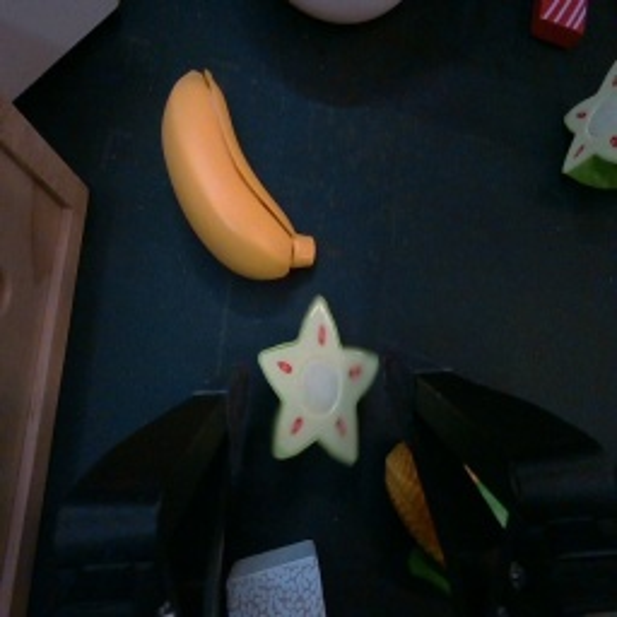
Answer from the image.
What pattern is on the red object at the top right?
Stripes

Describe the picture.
A gripper is positioned around a star-shaped toy fruit slice on a dark surface, with a toy banana and other objects nearby.

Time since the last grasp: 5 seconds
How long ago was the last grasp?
5 seconds

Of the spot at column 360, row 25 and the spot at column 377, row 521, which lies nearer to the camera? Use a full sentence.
When the spot at column 360, row 25 and the spot at column 377, row 521 are compared by distance to the camera, the closer is the spot at column 377, row 521.

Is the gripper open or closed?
Open, with its fingers apart

